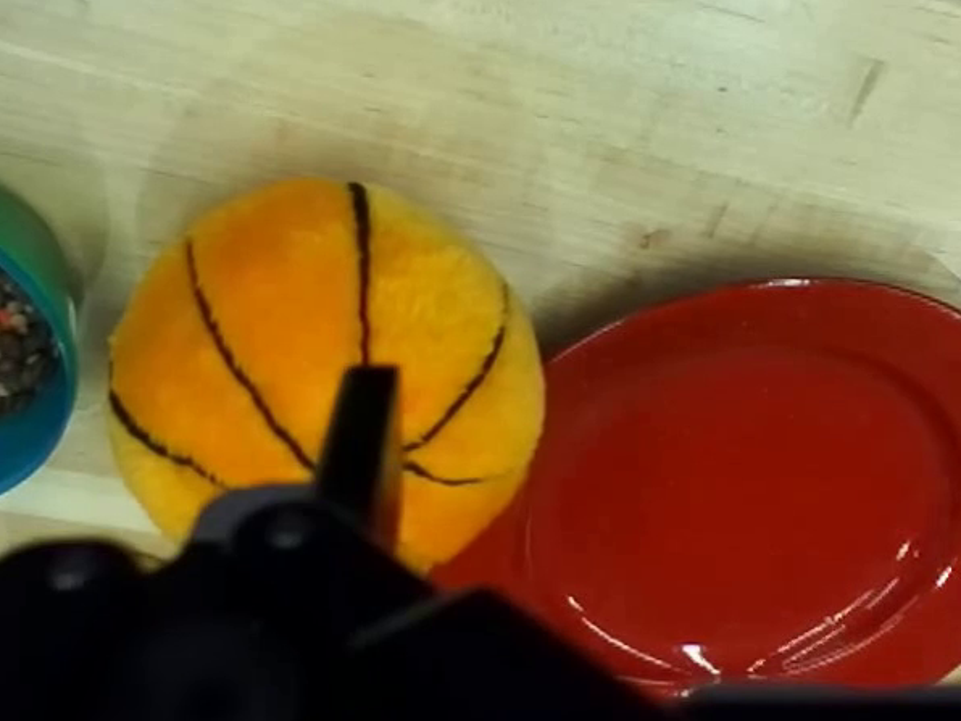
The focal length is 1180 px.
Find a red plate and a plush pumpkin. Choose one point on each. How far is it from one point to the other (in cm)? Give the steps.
Red plate: pixel (771, 523), depth: about 49.9 cm
Plush pumpkin: pixel (312, 281), depth: about 34.0 cm
Gap across the image: about 19.6 cm
Depth gap = 49.9 - 34.0 = 15.9 cm
Total distance = sqrt(gap across the image^2 + depth gap^2) = sqrt(19.6^2 + 15.9^2) = 25.2 cm
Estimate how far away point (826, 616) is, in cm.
52.8
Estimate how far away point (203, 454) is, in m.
0.340
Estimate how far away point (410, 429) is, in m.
0.338
